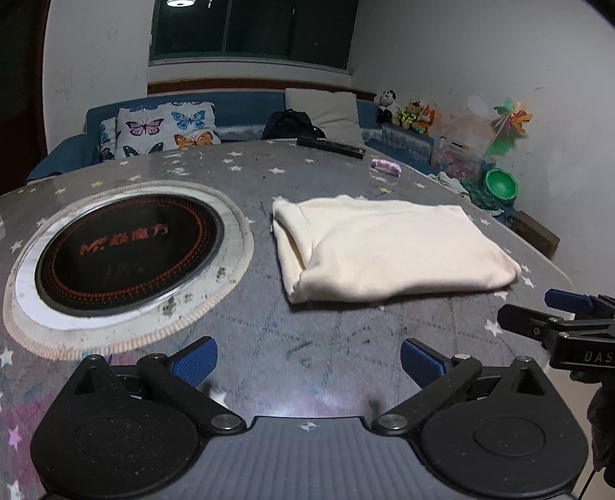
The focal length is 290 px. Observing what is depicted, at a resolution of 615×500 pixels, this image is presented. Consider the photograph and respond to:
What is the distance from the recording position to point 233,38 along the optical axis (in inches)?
75.00

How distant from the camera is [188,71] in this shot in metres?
1.76

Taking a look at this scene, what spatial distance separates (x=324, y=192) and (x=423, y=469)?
40.9 centimetres

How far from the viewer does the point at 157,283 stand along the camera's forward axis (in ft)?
0.76

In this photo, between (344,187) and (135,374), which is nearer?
(135,374)

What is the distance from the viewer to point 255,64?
6.618 feet

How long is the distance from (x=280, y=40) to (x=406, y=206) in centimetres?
281.2

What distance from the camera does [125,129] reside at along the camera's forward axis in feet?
3.81

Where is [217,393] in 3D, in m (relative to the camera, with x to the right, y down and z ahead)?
(-0.058, 0.077, 0.161)

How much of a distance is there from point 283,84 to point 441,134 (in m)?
1.39

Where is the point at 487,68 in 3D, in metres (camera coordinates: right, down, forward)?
(1.259, -1.431, 1.351)

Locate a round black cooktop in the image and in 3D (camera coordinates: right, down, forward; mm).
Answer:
(127, 254), at (-191, -17, 256)

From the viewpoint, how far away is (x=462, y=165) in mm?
1625

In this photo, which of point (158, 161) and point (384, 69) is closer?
point (158, 161)

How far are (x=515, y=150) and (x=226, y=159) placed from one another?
1.90 m

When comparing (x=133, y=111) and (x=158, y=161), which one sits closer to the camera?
(x=158, y=161)

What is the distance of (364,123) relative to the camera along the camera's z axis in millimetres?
2146

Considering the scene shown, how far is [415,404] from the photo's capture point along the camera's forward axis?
0.06m
